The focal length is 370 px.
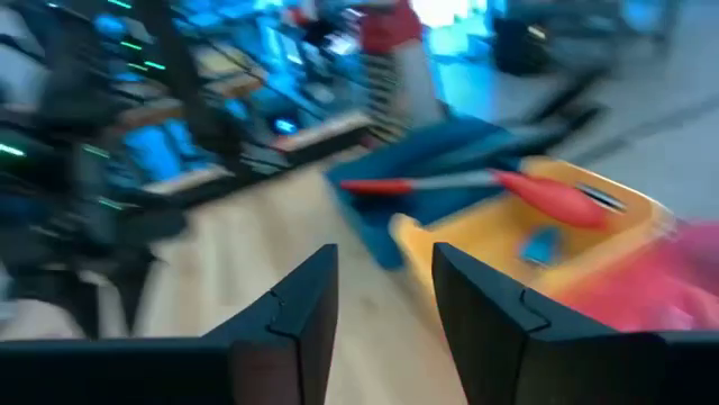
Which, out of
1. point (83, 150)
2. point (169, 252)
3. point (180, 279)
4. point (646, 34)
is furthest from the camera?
point (646, 34)

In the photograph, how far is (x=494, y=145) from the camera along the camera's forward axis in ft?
1.496

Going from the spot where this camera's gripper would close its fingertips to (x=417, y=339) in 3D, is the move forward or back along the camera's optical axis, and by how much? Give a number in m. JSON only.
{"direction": "forward", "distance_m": 0.227}

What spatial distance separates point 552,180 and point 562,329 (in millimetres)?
345

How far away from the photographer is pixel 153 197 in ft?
2.035

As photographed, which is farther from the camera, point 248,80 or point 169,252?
point 248,80

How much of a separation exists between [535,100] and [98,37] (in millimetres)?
2962

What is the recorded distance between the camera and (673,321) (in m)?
0.294

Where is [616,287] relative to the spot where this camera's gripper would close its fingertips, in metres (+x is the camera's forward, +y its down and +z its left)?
(0.186, 0.053, -0.200)

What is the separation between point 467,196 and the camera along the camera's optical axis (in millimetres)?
398

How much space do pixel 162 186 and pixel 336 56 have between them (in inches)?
118.48

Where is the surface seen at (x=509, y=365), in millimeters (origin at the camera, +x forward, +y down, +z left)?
(66, 30, -28)

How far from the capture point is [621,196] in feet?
1.084

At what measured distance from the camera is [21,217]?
29.2 cm

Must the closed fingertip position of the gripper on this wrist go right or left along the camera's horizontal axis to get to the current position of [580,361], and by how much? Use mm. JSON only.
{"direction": "right", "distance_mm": 20}

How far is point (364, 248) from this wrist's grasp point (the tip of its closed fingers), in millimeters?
353

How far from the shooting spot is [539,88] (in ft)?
9.671

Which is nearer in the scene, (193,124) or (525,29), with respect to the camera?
(193,124)

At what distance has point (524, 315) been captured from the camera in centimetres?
6.5

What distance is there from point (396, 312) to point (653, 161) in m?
2.168

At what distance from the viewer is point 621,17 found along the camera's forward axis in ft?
8.934

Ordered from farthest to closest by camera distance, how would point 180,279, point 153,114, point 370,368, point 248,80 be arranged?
point 248,80, point 153,114, point 180,279, point 370,368

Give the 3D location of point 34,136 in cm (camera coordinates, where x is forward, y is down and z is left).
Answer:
(31.5, -5.5, 28.2)

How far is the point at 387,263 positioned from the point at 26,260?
33.7 cm

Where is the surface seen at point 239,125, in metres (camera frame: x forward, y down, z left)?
(0.632, -0.128, 0.204)

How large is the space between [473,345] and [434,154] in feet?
1.504

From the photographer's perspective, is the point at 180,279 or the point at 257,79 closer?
the point at 180,279
